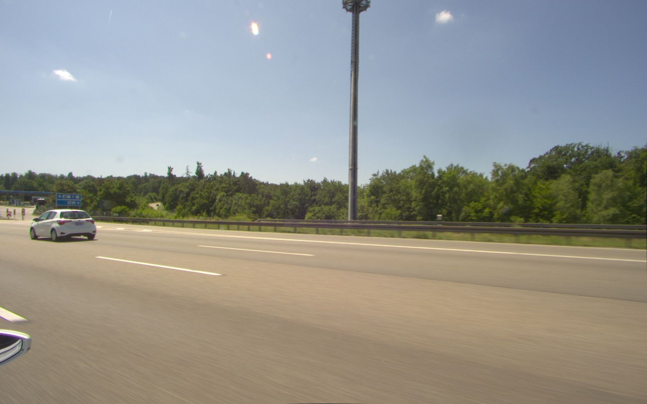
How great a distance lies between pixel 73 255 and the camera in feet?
35.1

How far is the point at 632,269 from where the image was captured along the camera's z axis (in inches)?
327

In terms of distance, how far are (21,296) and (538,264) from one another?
11.7 metres

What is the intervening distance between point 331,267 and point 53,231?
15.1 m

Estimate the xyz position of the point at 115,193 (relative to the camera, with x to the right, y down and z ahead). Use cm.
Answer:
(-3630, -240, 5762)

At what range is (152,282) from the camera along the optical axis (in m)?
6.85

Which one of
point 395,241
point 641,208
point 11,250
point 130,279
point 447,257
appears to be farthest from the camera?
point 641,208

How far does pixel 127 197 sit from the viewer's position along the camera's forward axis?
57.6 meters

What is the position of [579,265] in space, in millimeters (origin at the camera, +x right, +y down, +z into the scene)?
(6721, 1461, 8714)

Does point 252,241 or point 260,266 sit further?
point 252,241

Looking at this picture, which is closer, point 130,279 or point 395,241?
point 130,279

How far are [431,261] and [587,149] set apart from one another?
9391 cm

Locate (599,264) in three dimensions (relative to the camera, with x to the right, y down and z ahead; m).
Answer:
(7.60, 1.48, 9.10)

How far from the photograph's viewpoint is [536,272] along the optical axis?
25.7ft

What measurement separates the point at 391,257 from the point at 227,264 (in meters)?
4.99

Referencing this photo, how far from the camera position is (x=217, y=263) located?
9077mm

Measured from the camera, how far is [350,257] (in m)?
10.2

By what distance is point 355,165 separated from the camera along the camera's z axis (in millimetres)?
51142

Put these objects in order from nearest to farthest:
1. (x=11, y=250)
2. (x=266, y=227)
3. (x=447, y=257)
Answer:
(x=447, y=257) → (x=11, y=250) → (x=266, y=227)

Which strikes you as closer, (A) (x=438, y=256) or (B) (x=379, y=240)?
(A) (x=438, y=256)

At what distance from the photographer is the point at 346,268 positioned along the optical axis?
8333 millimetres

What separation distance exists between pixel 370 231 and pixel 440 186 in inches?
1315

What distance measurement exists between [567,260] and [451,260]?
3.44 m
